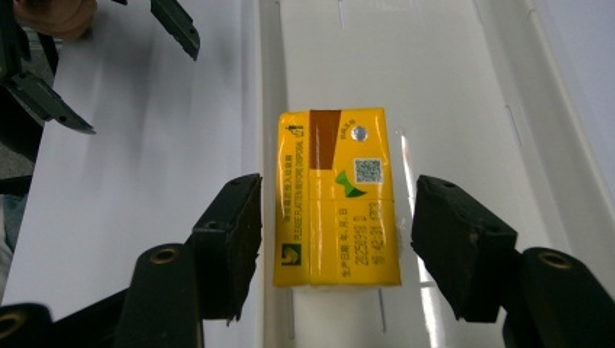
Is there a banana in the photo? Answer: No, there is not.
Tell which is farther away: the yellow drink carton located at column 335, row 195 or point column 57, row 237. Answer: point column 57, row 237
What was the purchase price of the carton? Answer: The photo cannot show its price.
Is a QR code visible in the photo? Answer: Yes, one is visible.
